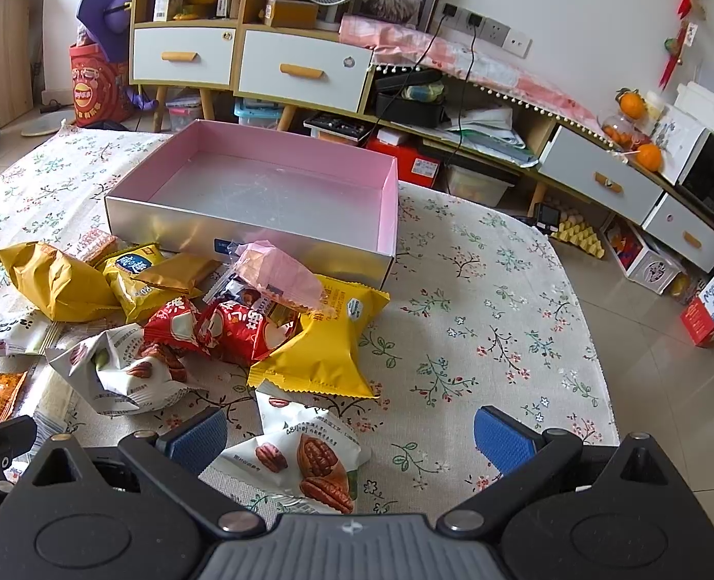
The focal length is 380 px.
closest to lens, the surface at column 273, row 342 or the surface at column 246, row 94 = The surface at column 273, row 342
closer to camera (the surface at column 159, row 300 vs the surface at column 438, row 106) = The surface at column 159, row 300
camera-to-surface at column 272, row 197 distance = 38.8 cm
estimated depth of the surface at column 433, row 271 = 36.8 cm
estimated depth of the surface at column 241, row 136 = 42.1 cm
the surface at column 246, row 94 → the surface at column 433, row 271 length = 94.2 cm
